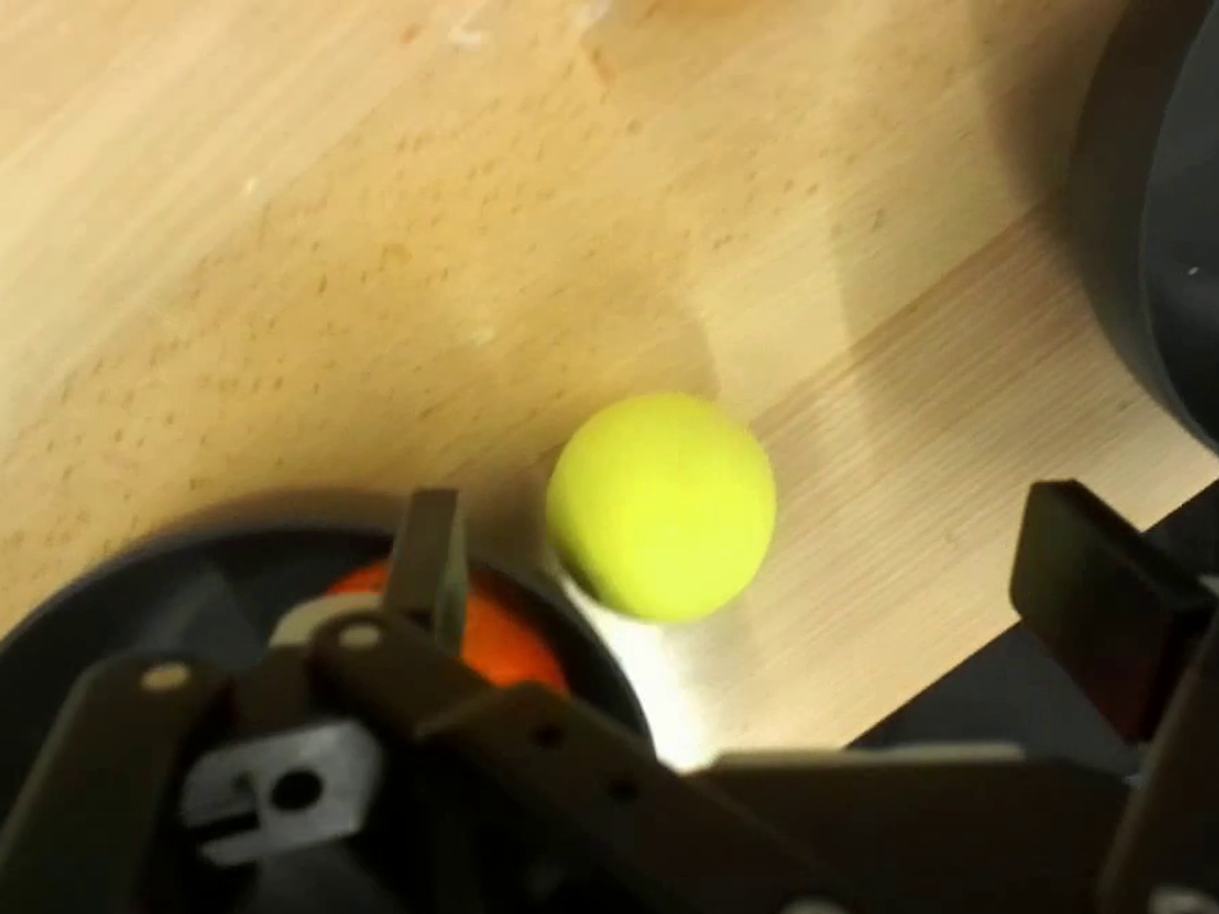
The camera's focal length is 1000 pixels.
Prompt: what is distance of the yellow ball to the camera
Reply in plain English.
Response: The range from the camera to the yellow ball is 239mm.

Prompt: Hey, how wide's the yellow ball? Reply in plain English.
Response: Side to side, the width of the yellow ball is about 57mm.

